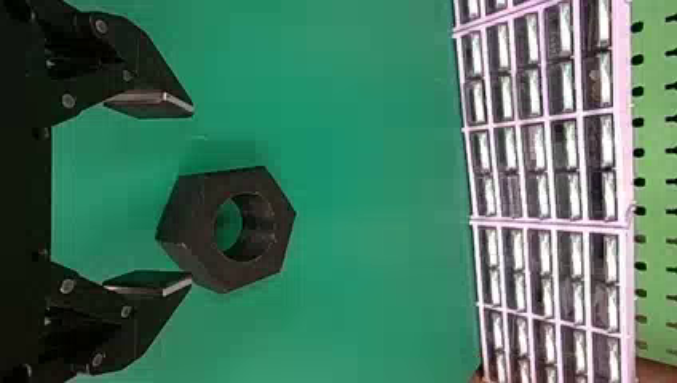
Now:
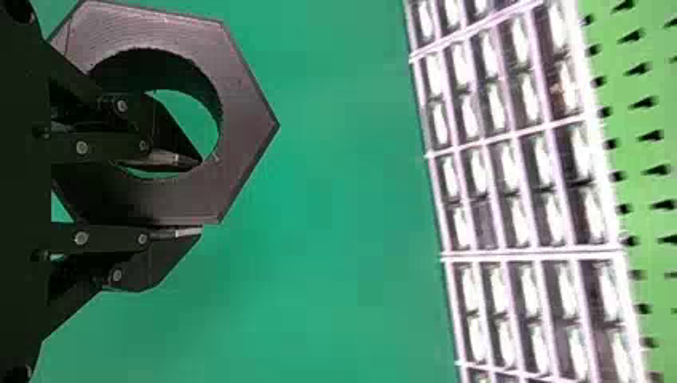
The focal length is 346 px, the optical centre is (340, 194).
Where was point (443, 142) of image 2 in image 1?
[479, 119]
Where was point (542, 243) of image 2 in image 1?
[561, 216]
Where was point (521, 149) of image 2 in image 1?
[552, 132]
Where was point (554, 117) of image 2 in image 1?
[587, 107]
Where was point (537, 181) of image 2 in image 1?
[563, 162]
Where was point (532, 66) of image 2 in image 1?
[573, 54]
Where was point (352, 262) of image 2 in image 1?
[402, 236]
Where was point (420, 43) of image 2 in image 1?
[465, 19]
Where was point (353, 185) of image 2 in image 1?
[403, 171]
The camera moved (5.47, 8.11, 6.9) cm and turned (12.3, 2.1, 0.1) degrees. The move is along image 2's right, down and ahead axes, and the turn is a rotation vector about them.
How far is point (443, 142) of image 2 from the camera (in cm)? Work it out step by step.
Match in image 1: (479, 119)
Lens distortion: small
With the camera's turn undone = (479, 119) rotated by (-12.3, -2.1, -0.1) degrees = (461, 195)
Shift in y = 195 - 142 = 53 px
Pixels from centre = 195 - 194 = 1 px
Depth = (focal length * move down - pixels from centre * move ahead) / shift = (346 * 8.11 - 1 * 6.9) / 53 = (2806.06 - 6.9) / 53 = 2799.16 / 53 = 52.8 cm
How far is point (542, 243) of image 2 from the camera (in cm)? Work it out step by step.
Match in image 1: (561, 216)
Lens distortion: small
With the camera's turn undone = (561, 216) rotated by (-12.3, -2.1, -0.1) degrees = (551, 291)
Shift in y = 291 - 243 = 48 px
Pixels from centre = 291 - 194 = 97 px
Depth = (focal length * move down - pixels from centre * move ahead) / shift = (346 * 8.11 - 97 * 6.9) / 48 = (2806.06 - 669.3) / 48 = 2136.76 / 48 = 44.5 cm
